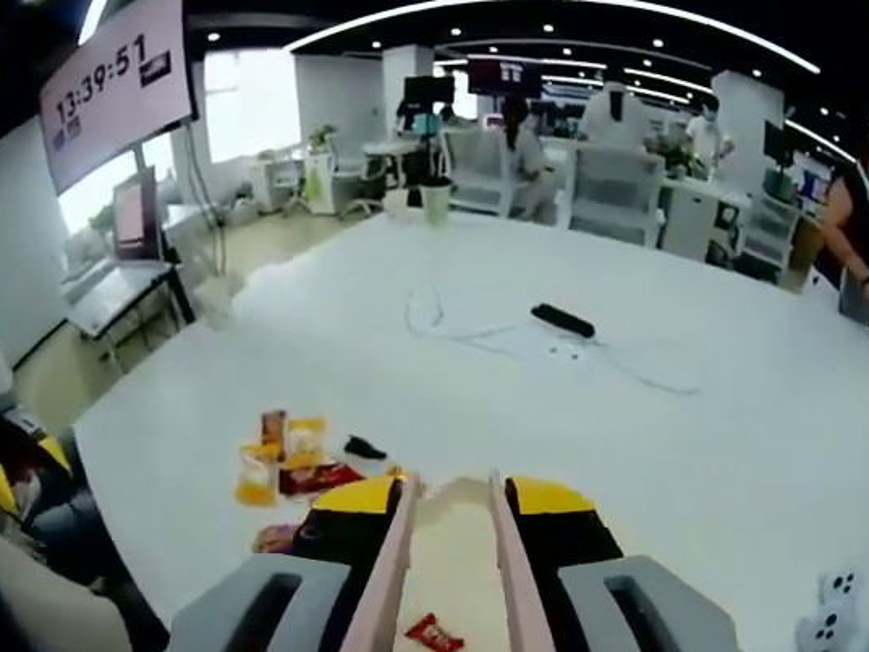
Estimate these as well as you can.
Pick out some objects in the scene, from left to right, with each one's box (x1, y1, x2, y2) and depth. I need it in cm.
red snack packet: [278, 463, 362, 495], 31.2 cm
potted plant: [309, 125, 337, 154], 336.6 cm
white office chair: [327, 134, 366, 180], 332.4 cm
white office chair: [338, 159, 388, 218], 373.9 cm
black plastic object: [343, 435, 387, 459], 35.6 cm
computer monitor: [405, 76, 455, 113], 330.1 cm
white office chair: [440, 129, 516, 218], 191.0 cm
large display screen: [466, 60, 542, 99], 219.4 cm
black plastic object: [531, 303, 596, 340], 56.9 cm
white office chair: [570, 144, 665, 248], 139.9 cm
potted plant: [646, 136, 709, 180], 221.0 cm

